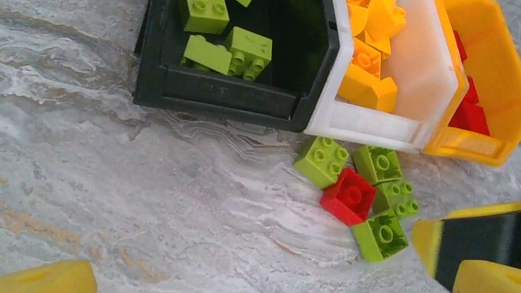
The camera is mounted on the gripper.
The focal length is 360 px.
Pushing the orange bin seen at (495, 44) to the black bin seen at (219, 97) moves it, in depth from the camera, closer
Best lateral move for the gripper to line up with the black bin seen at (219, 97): left.
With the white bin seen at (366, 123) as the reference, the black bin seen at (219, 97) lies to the left in the picture.
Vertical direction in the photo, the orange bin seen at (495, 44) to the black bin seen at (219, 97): down.
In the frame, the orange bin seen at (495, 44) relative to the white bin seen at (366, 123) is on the right.
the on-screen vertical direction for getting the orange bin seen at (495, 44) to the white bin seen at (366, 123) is down
